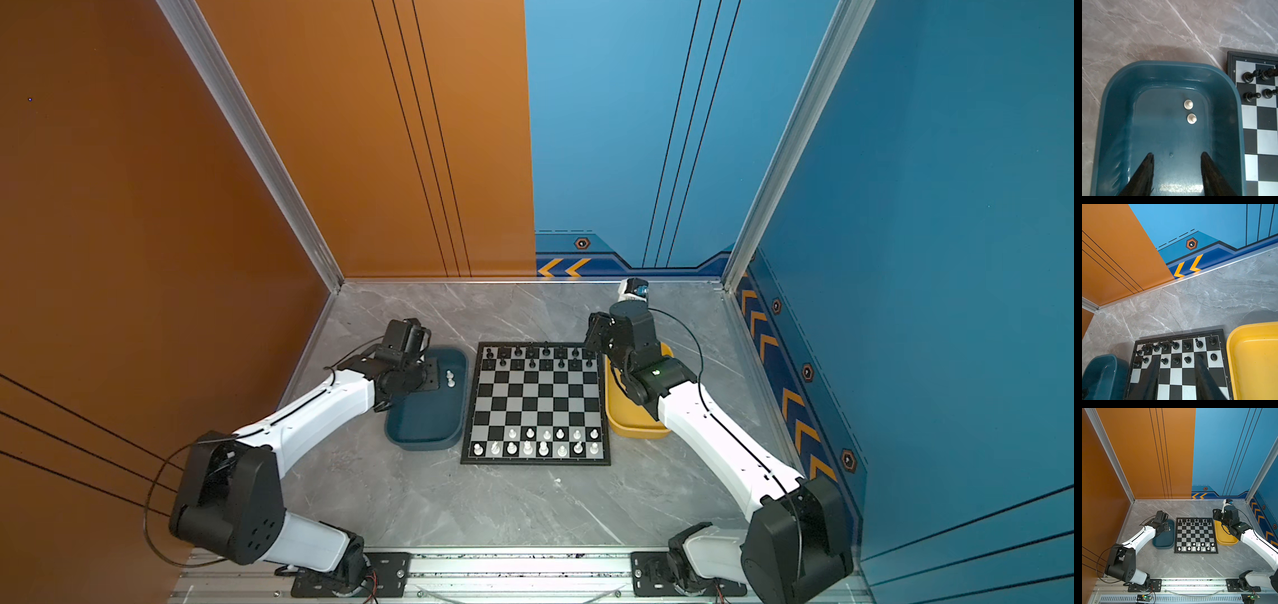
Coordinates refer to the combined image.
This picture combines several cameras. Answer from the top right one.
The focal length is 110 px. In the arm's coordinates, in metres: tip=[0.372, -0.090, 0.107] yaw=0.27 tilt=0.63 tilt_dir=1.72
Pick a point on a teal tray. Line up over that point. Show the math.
Teal tray: at (1113, 119)
Spot straight below the gripper: (1171, 138)
Error right in the picture ≈ -0.076 m
Error up in the picture ≈ 0.032 m
Picture right, in the arm's axes = (cos(yaw), sin(yaw)) = (cos(0.27), sin(0.27)) = (0.964, 0.267)
Picture up, in the arm's axes = (-sin(yaw), cos(yaw)) = (-0.267, 0.964)
Move = error right * picture right + error up * picture up = -0.076 * (0.964, 0.267) + 0.032 * (-0.267, 0.964) = (-0.082, 0.011) m
New position = tip + move = (0.372, -0.090) + (-0.082, 0.011) = (0.290, -0.079) m
Length of the move = sqrt((-0.082)^2 + 0.011^2) = 0.083 m
Lined up to begin with (within 0.02 m)? 0.083 >= 0.02, so no
